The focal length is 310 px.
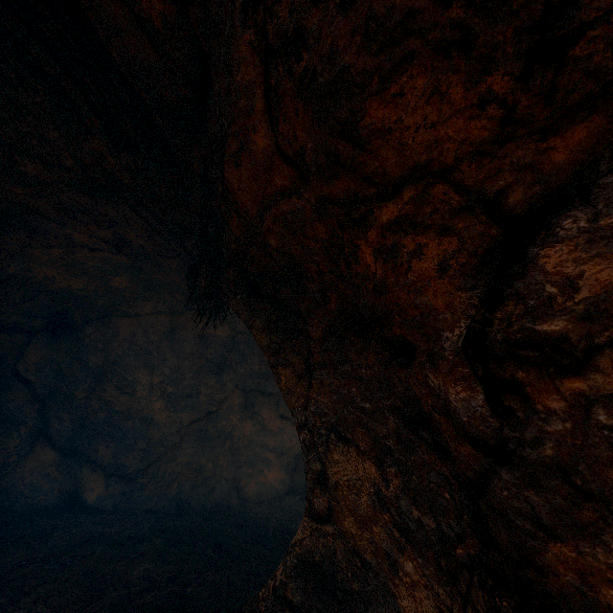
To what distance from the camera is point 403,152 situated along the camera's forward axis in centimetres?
97

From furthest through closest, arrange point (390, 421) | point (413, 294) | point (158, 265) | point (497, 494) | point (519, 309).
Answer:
point (158, 265) → point (390, 421) → point (413, 294) → point (497, 494) → point (519, 309)

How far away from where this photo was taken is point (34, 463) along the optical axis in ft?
20.4

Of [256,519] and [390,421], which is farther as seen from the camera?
[256,519]

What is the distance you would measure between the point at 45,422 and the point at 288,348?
6.62 m

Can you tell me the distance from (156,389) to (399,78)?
26.3ft

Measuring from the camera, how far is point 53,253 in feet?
15.6

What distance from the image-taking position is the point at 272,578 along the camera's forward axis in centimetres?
264

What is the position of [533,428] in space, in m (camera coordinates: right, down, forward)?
(0.57, 0.31, 0.78)

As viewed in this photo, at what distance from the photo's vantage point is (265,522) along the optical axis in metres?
6.00

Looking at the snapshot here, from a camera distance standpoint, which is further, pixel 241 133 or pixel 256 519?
pixel 256 519

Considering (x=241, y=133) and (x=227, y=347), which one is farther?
(x=227, y=347)

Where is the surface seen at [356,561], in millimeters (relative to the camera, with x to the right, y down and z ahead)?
(368, 1871, 2246)

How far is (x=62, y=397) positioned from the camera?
6.57 m

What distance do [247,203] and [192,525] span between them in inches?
236

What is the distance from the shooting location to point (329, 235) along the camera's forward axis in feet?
4.60

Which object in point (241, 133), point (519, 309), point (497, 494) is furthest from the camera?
point (241, 133)

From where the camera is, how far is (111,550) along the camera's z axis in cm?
469

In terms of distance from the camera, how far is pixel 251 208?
1774 millimetres

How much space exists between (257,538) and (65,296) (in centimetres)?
550

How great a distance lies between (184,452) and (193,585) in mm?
3337

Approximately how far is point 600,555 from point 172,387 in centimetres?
801

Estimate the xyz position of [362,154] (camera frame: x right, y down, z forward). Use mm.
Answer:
(188, -509, 1028)
